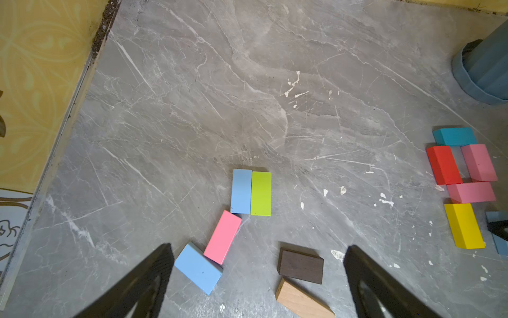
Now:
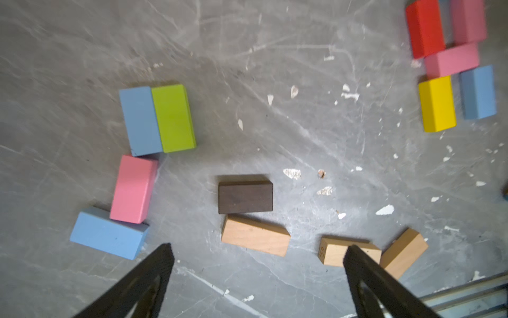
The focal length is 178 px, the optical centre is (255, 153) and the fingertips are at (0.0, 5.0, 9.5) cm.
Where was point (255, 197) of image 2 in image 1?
[309, 267]
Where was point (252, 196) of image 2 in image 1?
[306, 266]
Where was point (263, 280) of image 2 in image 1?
out of view
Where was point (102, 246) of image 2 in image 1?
[191, 276]
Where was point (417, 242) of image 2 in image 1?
out of view
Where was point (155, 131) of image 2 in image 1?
[248, 199]
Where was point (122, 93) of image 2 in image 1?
[235, 171]
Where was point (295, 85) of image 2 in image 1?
[344, 186]
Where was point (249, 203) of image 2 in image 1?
[303, 271]
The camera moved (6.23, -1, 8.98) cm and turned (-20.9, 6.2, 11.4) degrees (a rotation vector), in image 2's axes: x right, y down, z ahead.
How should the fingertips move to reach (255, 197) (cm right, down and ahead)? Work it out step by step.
In image 1: (309, 267)
Lens distortion: small
With the camera's turn undone = (309, 267) rotated by (20.9, -6.2, -11.4) degrees = (295, 180)
Disparity in x = 295 - 255 = 40 px
Pixels from centre = 295 - 255 = 40 px
Depth = (focal length * move right - pixels from centre * move ahead) / disparity = (178 * 6.23 - 40 * 8.98) / 40 = (1108.94 - 359.2) / 40 = 749.74 / 40 = 18.7 cm
Right of the camera ~ 0.1 cm
Down from the camera ~ 4.3 cm
Offset = (right, down, depth) - fingertips = (0.1, 4.3, 18.7) - (0.0, 5.0, 9.5) = (0.1, -0.7, 9.2) cm
Is that point where the fingertips would close? no
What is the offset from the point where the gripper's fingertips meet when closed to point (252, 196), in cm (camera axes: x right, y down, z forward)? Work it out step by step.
In image 1: (306, 266)
Lens distortion: small
With the camera's turn undone = (306, 266) rotated by (20.9, -6.2, -11.4) degrees = (293, 180)
Disparity in x = 293 - 252 = 41 px
Pixels from centre = 293 - 255 = 38 px
Depth = (focal length * move right - pixels from centre * move ahead) / disparity = (178 * 6.23 - 38 * 8.98) / 41 = (1108.94 - 341.24) / 41 = 767.7 / 41 = 18.7 cm
Right of the camera ~ -0.3 cm
Down from the camera ~ 4.2 cm
Offset = (right, down, depth) - fingertips = (-0.3, 4.2, 18.7) - (0.0, 5.0, 9.5) = (-0.3, -0.8, 9.2) cm
Is that point where the fingertips would close? no
